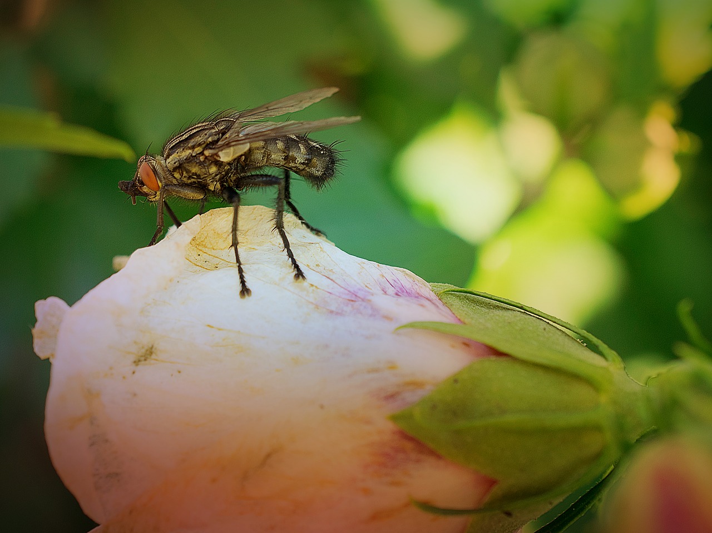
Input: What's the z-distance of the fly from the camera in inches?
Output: 2in
